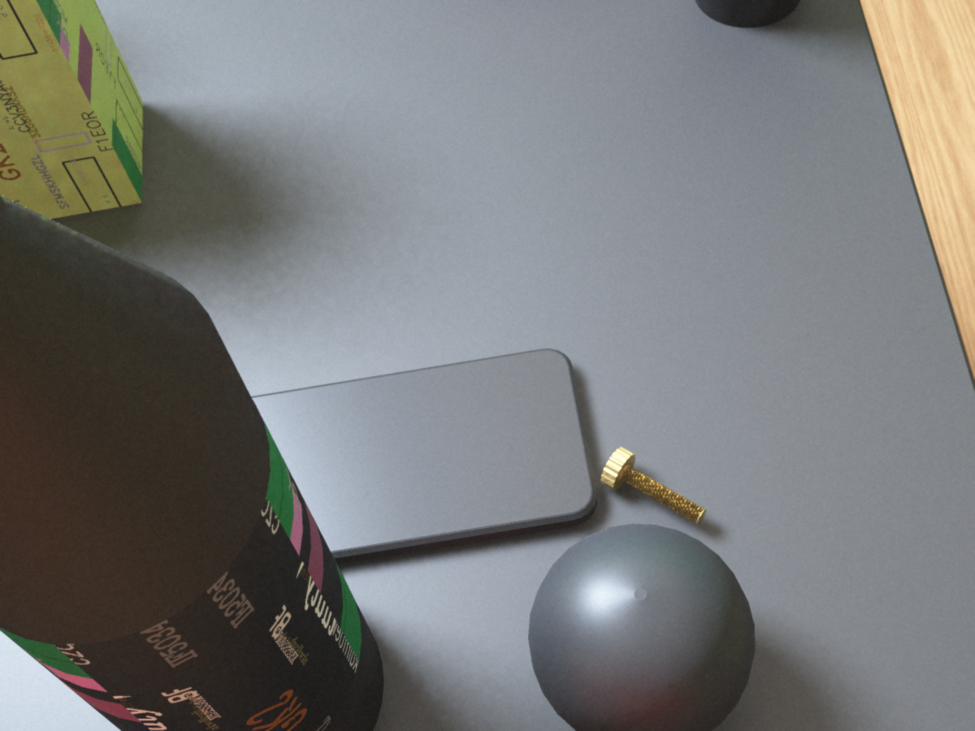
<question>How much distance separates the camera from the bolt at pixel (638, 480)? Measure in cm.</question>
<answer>43.3 centimeters</answer>
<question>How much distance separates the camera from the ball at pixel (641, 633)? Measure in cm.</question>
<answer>34.7 centimeters</answer>
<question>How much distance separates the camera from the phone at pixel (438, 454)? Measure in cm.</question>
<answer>44.8 centimeters</answer>
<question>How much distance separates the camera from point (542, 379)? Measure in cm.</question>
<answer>46.0 centimeters</answer>
